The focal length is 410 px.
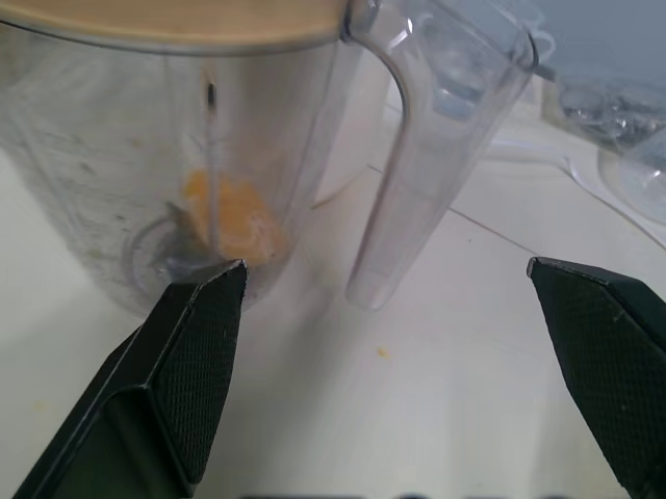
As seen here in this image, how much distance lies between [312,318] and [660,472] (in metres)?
0.180

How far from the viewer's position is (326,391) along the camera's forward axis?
0.207m

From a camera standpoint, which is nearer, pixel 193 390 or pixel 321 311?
pixel 193 390

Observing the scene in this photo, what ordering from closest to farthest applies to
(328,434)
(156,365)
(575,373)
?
1. (156,365)
2. (575,373)
3. (328,434)

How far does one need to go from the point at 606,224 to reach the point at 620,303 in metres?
0.407

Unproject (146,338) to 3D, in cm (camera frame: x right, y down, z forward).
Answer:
(-2.8, 1.4, 6.3)

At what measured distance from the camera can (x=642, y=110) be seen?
1.645 ft

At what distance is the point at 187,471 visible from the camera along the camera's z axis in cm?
6.6

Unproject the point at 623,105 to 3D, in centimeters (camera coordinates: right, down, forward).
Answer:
(37.1, -18.1, 50.3)

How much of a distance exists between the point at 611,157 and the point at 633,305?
482mm

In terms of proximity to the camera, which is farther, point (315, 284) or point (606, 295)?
point (315, 284)

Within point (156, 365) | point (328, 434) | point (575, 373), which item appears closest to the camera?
point (156, 365)

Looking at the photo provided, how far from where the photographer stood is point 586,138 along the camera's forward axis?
47.5cm

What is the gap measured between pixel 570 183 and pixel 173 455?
48.5 centimetres

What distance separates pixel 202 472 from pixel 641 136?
0.510m

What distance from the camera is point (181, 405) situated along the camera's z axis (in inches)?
2.53

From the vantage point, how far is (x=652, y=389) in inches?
2.47

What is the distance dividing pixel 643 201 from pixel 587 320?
0.473m

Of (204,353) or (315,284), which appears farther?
(315,284)

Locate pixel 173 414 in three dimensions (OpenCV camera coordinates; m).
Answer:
(-0.024, 0.025, 0.062)

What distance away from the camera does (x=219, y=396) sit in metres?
0.081

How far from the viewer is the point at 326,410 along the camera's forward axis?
20.1 centimetres

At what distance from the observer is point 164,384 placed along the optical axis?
0.060 meters
